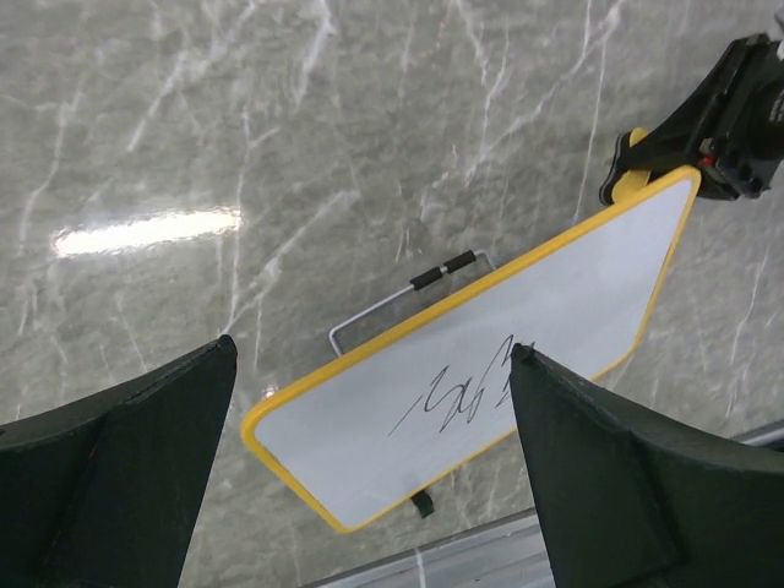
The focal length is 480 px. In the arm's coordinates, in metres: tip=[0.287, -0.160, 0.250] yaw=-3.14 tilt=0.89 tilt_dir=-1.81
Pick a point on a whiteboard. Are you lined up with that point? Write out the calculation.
Whiteboard: pixel (380, 423)
Where the gripper would land if it went straight down: (300, 311)
Gap right in the image ≈ 0.037 m
Gap up in the image ≈ -0.061 m
Image right, in the arm's axes = (cos(yaw), sin(yaw)) = (cos(-3.14), sin(-3.14)) = (-1.000, -0.002)
Image up, in the arm's axes = (-sin(yaw), cos(yaw)) = (0.002, -1.000)
Move = gap right * image right + gap up * image up = 0.037 * (-1.000, -0.002) + (-0.061) * (0.002, -1.000) = (-0.037, 0.061) m
Goal = tip + move = (0.287, -0.160) + (-0.037, 0.061) = (0.250, -0.099) m
Distance to move = sqrt((-0.037)^2 + 0.061^2) = 0.071 m
Lined up (within 0.02 m)? 0.071 >= 0.02, so no
